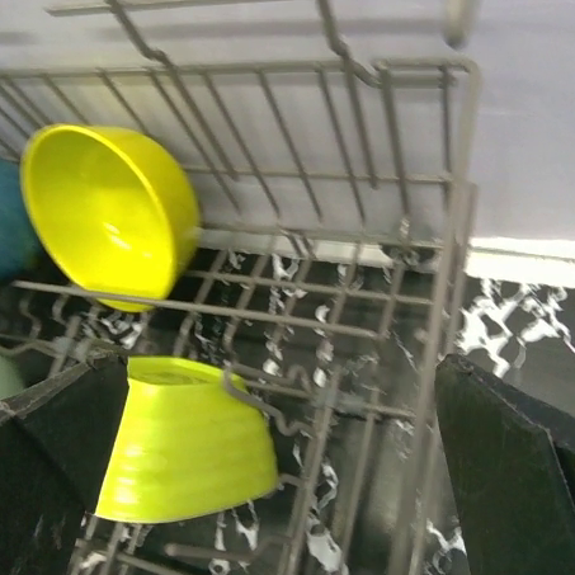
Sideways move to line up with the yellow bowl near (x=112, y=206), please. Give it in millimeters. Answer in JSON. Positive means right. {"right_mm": -115}
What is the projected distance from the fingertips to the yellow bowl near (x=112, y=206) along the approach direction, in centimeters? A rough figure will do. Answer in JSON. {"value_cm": 19}
